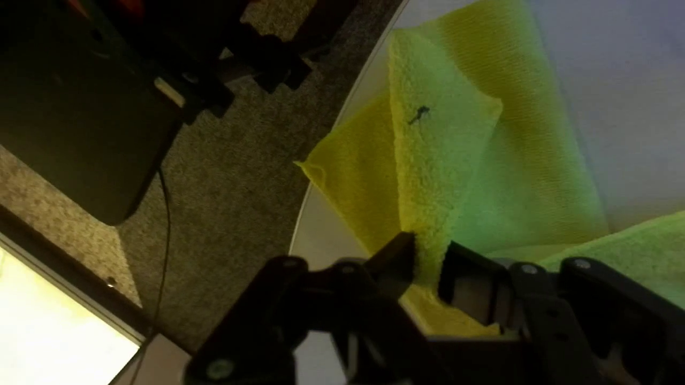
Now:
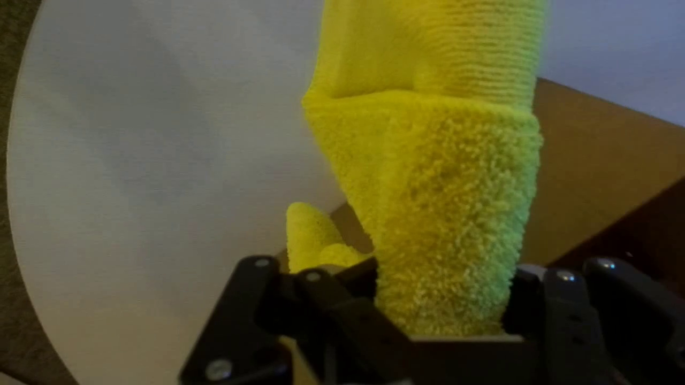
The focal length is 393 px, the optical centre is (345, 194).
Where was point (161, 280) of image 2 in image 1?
out of view
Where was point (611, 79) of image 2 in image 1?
out of view
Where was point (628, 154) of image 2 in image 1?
out of view
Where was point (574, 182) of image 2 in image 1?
out of view
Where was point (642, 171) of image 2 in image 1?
out of view
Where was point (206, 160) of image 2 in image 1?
hidden
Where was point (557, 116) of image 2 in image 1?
out of view
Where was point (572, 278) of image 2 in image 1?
on the gripper
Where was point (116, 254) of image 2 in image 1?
out of view
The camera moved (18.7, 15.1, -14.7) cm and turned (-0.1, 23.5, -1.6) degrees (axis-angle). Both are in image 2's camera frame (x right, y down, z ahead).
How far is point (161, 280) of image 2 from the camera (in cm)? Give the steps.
Match in image 1: out of view, so can't triangulate
Estimated depth ≈ 56.6 cm
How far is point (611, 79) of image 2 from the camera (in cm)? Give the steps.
Match in image 1: out of view, so can't triangulate
Estimated depth ≈ 47.4 cm
